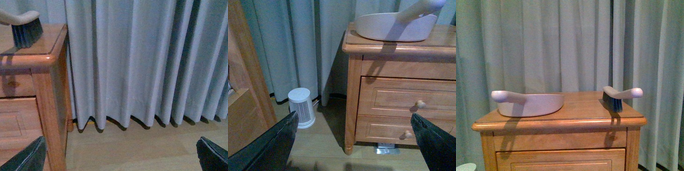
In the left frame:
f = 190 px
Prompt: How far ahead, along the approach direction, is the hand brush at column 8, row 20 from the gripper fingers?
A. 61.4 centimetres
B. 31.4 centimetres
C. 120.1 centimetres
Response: B.

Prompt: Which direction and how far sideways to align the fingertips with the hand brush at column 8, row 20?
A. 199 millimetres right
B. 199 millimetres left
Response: B.

